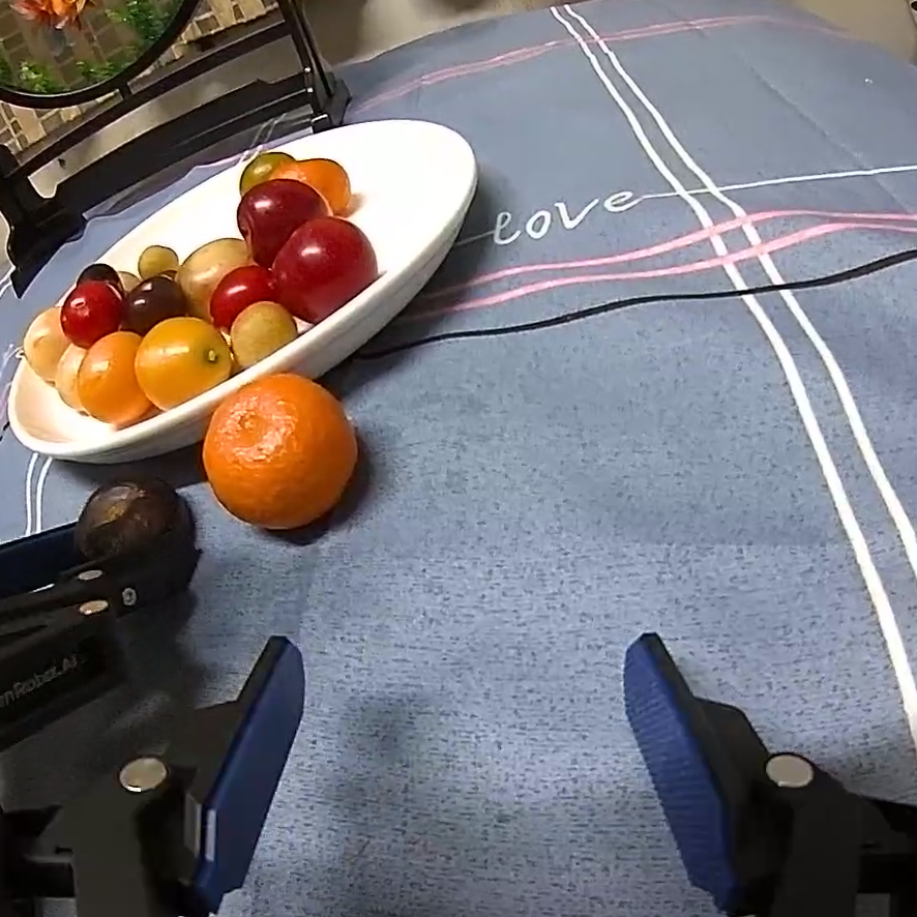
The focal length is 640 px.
Input: Is the orange mandarin located at (279, 453) small enough across to fit a 21 mm opening? Write 1 for yes and 0 for no.
Output: 0
Input: How far off is the orange mandarin located at (279, 453) from whoever took this picture?
Output: Approximately 166 mm.
